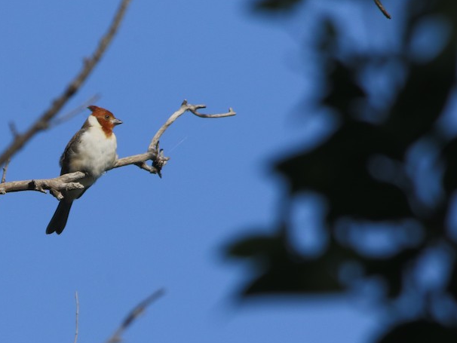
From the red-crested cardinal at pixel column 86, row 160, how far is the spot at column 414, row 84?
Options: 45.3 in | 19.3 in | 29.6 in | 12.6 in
45.3 in
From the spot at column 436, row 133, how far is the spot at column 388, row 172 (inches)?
1.0 in
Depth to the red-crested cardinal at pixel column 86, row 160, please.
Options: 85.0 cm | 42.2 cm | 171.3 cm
171.3 cm
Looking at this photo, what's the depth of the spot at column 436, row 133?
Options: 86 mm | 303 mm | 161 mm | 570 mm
570 mm
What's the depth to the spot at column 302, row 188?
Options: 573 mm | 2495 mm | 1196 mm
573 mm
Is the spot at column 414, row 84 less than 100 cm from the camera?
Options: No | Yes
Yes
